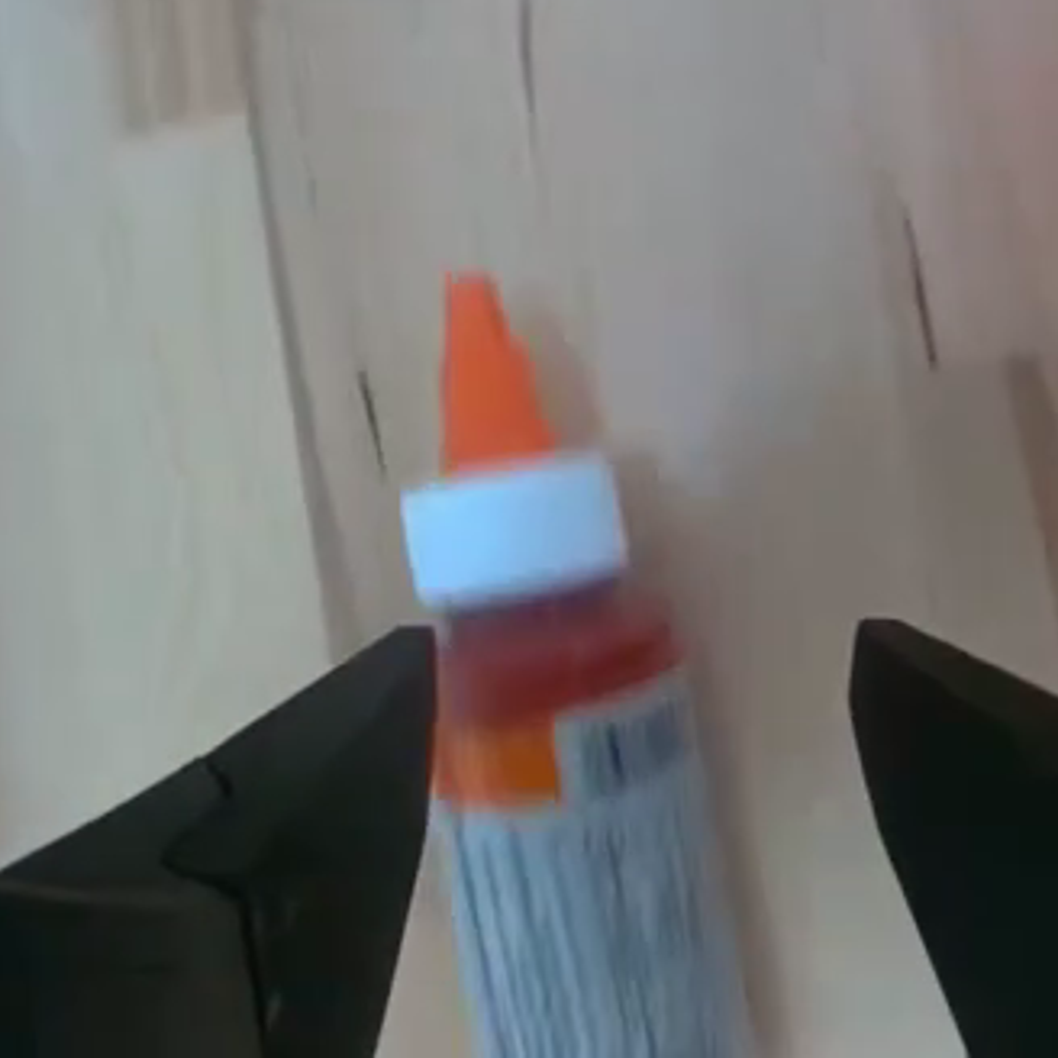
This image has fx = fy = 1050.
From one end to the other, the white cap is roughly 2.6 cm.
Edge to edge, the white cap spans 1.5 cm.
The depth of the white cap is 12.4 cm.
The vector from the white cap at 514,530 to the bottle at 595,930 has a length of 4.8 cm.
